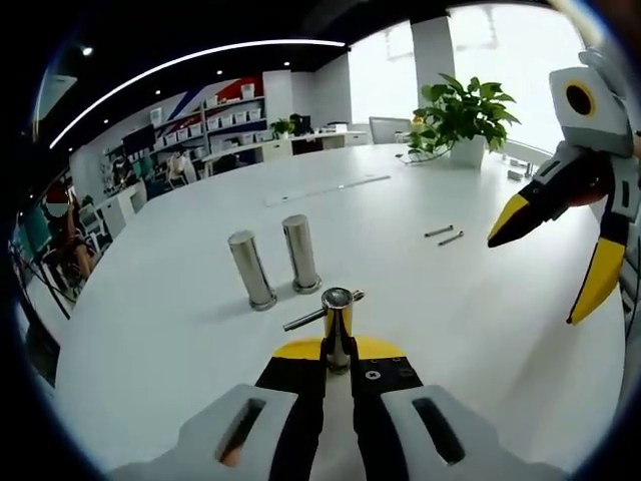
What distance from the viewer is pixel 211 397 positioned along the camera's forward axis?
9.5cm

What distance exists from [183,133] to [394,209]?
17.508ft

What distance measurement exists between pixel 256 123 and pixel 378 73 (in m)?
3.00

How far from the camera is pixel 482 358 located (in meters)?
0.10

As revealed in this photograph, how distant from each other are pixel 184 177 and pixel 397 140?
3.67 m

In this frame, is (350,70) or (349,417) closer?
(349,417)

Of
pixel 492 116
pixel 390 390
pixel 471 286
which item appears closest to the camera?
pixel 390 390

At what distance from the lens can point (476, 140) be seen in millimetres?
533

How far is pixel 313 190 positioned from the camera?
1.371 feet

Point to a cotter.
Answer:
[302,319]

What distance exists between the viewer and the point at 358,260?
216 millimetres

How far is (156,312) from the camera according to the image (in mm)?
156

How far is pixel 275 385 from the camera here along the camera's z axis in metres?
0.06

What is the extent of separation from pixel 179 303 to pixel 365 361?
0.19 metres

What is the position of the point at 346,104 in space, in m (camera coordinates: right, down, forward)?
(0.272, -2.926, 3.776)

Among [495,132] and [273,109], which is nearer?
[495,132]

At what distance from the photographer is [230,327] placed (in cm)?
14.9

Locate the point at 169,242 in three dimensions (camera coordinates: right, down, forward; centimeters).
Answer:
(-28.2, -0.3, 28.7)
